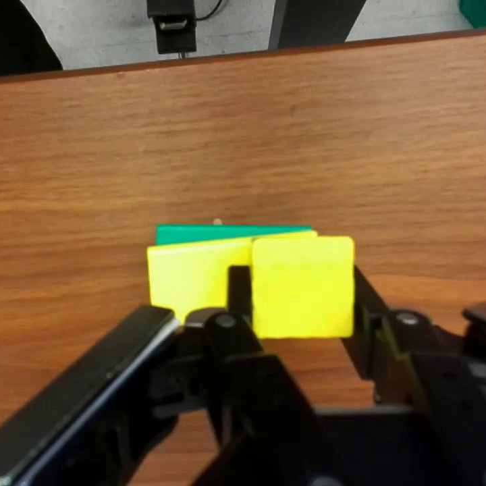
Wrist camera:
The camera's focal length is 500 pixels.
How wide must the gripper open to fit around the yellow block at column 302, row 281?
3.0 centimetres.

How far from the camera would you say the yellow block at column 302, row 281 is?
14.8 centimetres.

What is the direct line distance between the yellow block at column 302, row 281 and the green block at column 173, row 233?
8.1 centimetres.

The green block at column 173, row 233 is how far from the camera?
21.4 centimetres.

